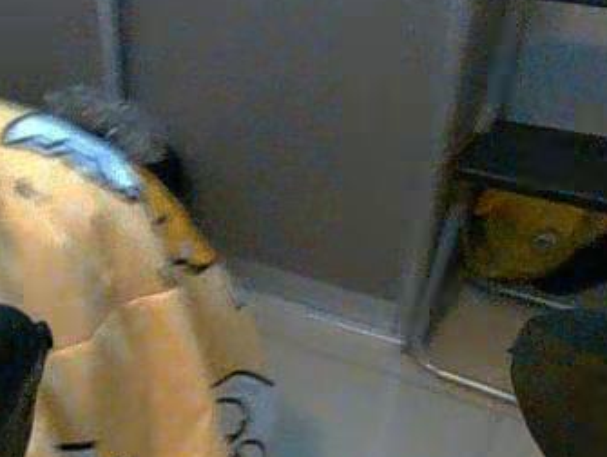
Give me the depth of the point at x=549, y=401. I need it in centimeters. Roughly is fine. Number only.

10

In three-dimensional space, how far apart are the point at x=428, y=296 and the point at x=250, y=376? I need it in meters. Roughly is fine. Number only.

0.59

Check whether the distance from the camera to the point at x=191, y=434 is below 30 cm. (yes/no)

No.

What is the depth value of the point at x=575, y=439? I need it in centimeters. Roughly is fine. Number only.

9

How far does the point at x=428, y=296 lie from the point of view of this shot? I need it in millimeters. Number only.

1282

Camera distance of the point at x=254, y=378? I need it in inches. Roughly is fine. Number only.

30

